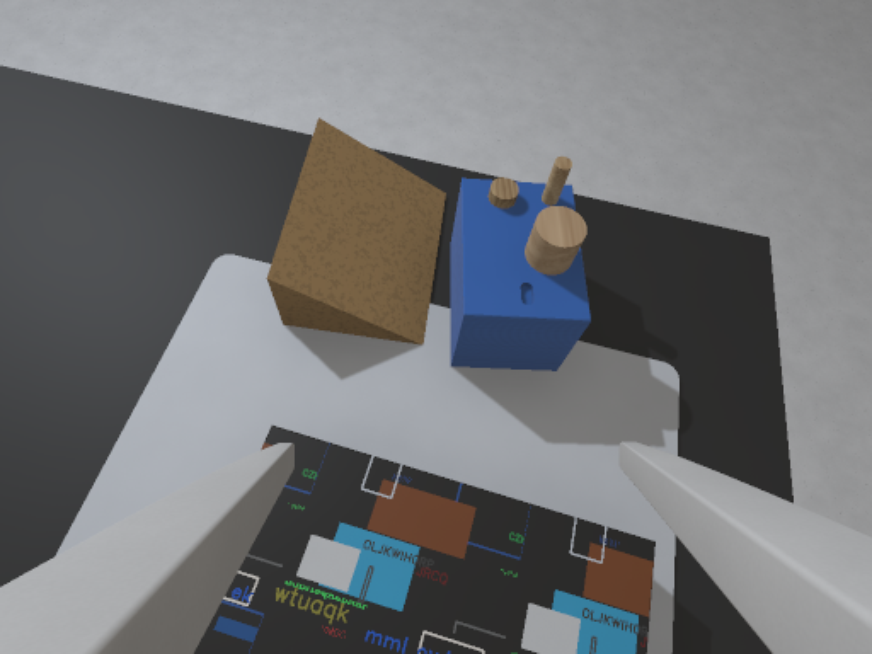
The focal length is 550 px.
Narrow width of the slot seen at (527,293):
7 mm
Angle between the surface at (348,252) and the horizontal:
31°
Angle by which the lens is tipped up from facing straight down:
28°
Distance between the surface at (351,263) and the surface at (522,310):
115 mm
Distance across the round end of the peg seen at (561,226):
28 mm
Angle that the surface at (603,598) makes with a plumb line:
90°
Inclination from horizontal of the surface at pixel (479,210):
0°
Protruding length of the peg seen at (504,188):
8 mm
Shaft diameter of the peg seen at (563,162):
10 mm
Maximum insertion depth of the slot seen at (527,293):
4 mm
